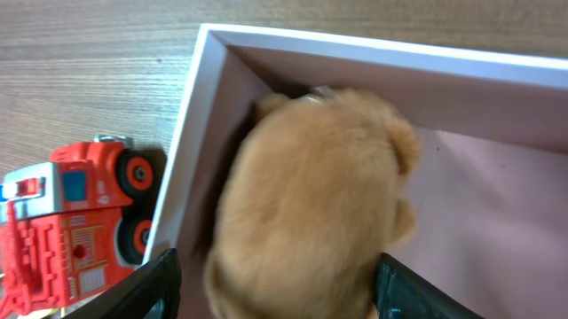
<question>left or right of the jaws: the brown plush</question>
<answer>From what I can see, right.</answer>
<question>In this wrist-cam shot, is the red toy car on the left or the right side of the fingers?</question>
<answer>Easy: left.</answer>
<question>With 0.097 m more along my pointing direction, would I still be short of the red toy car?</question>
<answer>No.</answer>
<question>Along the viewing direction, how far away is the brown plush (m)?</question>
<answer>Looks like 0.088 m.</answer>
